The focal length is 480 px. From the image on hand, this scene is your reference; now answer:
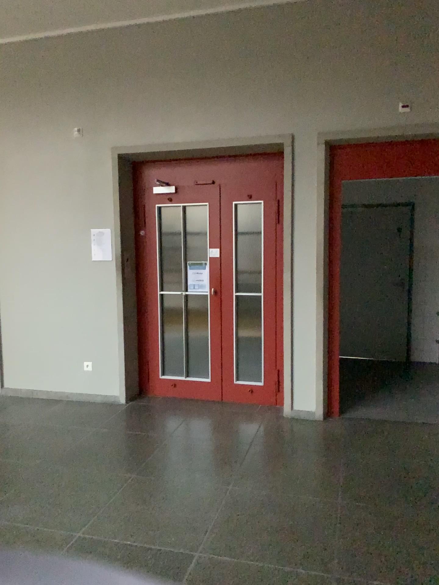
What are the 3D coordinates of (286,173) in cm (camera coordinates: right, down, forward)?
(58, -97, 417)

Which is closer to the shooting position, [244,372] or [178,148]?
[178,148]

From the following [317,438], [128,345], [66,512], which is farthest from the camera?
[128,345]

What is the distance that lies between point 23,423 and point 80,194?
2.17 m

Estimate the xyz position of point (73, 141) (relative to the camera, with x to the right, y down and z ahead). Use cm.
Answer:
(-141, -140, 471)

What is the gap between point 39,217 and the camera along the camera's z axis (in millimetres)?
4855

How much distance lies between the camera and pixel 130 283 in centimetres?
475

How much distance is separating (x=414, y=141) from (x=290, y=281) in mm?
1513

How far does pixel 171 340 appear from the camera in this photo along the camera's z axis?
195 inches

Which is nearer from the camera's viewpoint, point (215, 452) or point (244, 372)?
point (215, 452)

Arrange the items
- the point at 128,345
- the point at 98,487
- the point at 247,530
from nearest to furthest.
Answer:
the point at 247,530, the point at 98,487, the point at 128,345

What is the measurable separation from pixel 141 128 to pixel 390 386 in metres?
3.56

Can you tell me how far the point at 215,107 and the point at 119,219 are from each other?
137 centimetres

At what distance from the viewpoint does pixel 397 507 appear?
111 inches

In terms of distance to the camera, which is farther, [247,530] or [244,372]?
[244,372]

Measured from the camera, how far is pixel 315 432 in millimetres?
3947

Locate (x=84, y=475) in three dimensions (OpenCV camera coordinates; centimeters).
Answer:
(-89, 126, 322)

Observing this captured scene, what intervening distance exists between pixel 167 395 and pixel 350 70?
3395 mm

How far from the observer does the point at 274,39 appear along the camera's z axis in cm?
411

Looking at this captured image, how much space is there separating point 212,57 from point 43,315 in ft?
9.70

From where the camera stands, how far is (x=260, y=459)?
345cm

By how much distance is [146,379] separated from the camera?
4867mm

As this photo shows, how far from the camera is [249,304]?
15.4 feet
